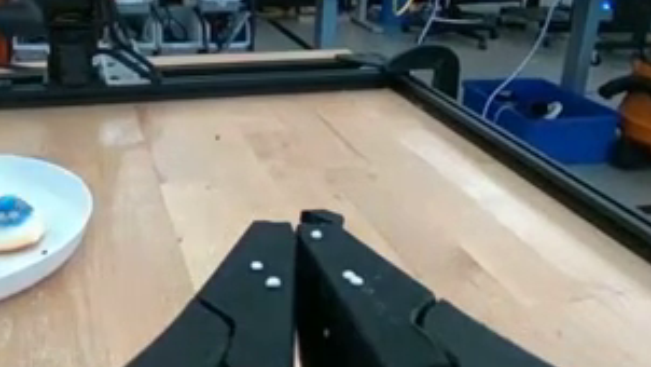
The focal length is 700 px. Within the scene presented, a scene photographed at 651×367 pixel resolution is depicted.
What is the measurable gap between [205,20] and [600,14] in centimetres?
160.4

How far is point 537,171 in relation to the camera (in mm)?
594

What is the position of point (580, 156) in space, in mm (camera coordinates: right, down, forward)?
(880, -103, 2596)

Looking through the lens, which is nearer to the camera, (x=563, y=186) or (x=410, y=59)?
(x=563, y=186)

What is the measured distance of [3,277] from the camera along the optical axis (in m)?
0.38

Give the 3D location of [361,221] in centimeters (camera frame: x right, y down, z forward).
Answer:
(2.3, 2.6, 51.1)

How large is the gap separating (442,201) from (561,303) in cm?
13.5

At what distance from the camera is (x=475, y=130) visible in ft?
2.21

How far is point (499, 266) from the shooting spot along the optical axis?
18.52 inches

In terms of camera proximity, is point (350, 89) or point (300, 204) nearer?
point (300, 204)

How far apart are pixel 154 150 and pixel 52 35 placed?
18.5cm

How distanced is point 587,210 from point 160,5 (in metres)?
2.00

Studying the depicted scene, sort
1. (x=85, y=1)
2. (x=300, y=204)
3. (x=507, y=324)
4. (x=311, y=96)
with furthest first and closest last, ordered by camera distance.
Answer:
(x=311, y=96) → (x=85, y=1) → (x=300, y=204) → (x=507, y=324)

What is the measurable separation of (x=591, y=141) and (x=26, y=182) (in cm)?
238.6

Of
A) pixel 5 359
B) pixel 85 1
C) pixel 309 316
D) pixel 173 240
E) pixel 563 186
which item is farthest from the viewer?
pixel 85 1

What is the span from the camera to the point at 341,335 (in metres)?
0.08

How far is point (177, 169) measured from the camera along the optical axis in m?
0.57

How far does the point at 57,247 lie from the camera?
42.0 centimetres

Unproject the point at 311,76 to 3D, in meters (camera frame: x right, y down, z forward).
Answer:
(-0.018, -0.121, 0.791)

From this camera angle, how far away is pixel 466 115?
0.69 m

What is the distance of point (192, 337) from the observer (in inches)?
2.63

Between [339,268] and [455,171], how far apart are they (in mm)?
530

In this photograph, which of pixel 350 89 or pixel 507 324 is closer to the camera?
pixel 507 324
